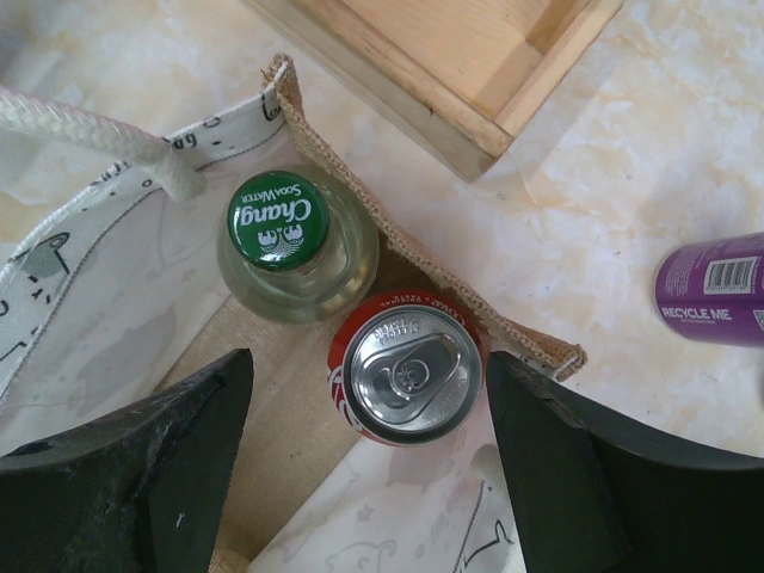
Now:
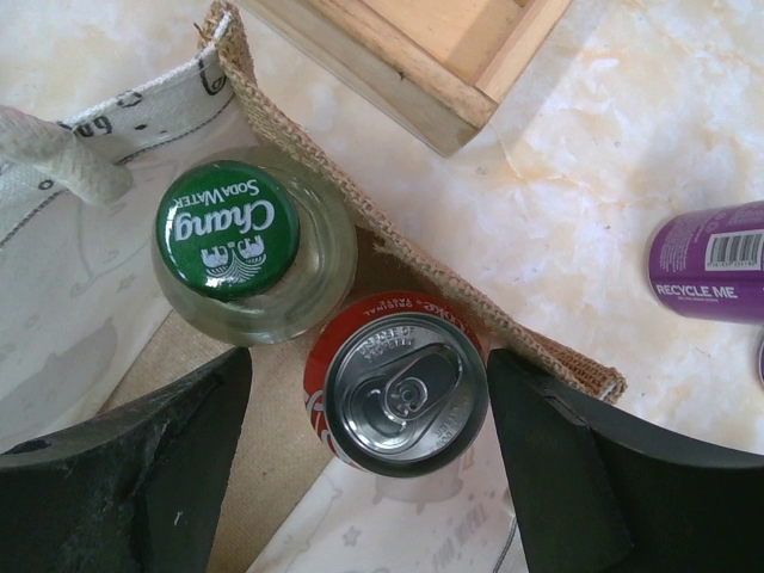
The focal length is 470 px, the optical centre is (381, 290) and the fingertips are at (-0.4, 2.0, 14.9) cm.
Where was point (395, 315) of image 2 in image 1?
[406, 306]
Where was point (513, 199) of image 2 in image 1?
[530, 223]
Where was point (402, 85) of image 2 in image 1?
[432, 119]
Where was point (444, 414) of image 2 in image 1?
[443, 393]
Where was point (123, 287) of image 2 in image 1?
[186, 278]
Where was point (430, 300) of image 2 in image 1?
[437, 298]
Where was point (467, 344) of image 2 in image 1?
[465, 336]
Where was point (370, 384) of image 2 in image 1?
[381, 363]
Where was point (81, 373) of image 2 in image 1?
[148, 348]
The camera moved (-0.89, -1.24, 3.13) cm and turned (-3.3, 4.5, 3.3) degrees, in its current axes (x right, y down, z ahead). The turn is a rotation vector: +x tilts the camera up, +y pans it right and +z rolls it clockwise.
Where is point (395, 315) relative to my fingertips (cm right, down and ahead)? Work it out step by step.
Match in image 1: (406, 306)
Lens distortion: small
With the camera's turn undone = (406, 306) rotated by (3.3, -4.5, -3.3) degrees = (369, 279)
Shift in y = 279 - 315 = -36 px
Pixels from centre = 279 - 290 = -11 px
Depth = (focal length * move down - pixels from centre * move ahead) / shift = (470 * (-1.24) - (-11) * 3.13) / (-36) = (-582.8 - (-34.43)) / (-36) = -548.37 / (-36) = 15.2 cm
Right of the camera = (x - centre x) * depth / focal length = (395 - 381) * 15.2 / 470 = 0.5 cm
Down from the camera = (y - centre y) * depth / focal length = (315 - 290) * 15.2 / 470 = 0.8 cm
Offset = (right, down, depth) - fingertips = (0.5, 0.8, 15.2) - (-0.4, 2.0, 14.9) = (0.9, -1.2, 0.3) cm
If I closed now, would that point be between the fingertips? maybe
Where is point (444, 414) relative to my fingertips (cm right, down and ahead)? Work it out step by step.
Match in image 1: (443, 393)
Lens distortion: small
With the camera's turn undone = (443, 393) rotated by (3.3, -4.5, -3.3) degrees = (410, 362)
Shift in y = 362 - 414 = -52 px
Pixels from centre = 362 - 290 = 72 px
Depth = (focal length * move down - pixels from centre * move ahead) / shift = (470 * (-1.24) - 72 * 3.13) / (-52) = (-582.8 - 225.36) / (-52) = -808.16 / (-52) = 15.5 cm
Right of the camera = (x - centre x) * depth / focal length = (444 - 381) * 15.5 / 470 = 2.1 cm
Down from the camera = (y - centre y) * depth / focal length = (414 - 290) * 15.5 / 470 = 4.1 cm
Offset = (right, down, depth) - fingertips = (2.1, 4.1, 15.5) - (-0.4, 2.0, 14.9) = (2.5, 2.1, 0.6) cm
If I closed now, would that point be between the fingertips? maybe
